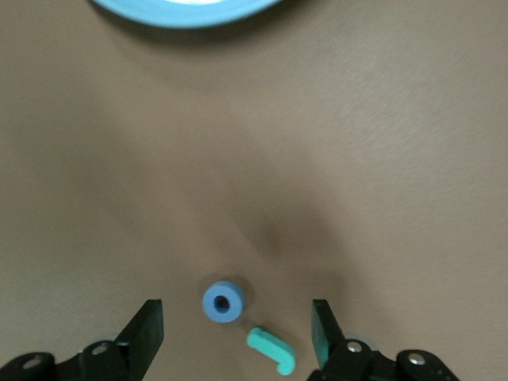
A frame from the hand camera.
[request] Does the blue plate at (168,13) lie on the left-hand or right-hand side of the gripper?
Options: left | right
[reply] left
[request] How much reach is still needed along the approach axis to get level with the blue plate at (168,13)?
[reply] 0.6 centimeters
